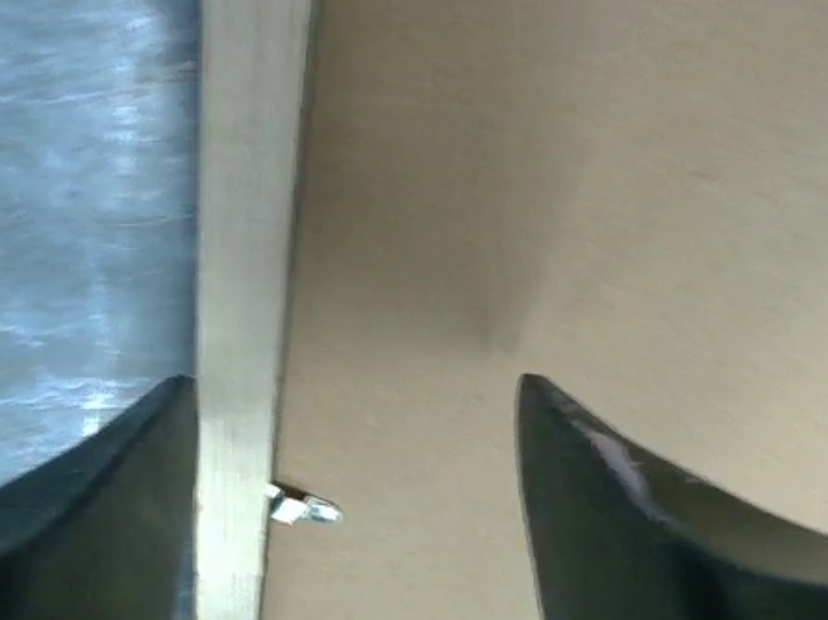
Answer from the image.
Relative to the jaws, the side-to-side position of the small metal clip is 1.6 cm left.
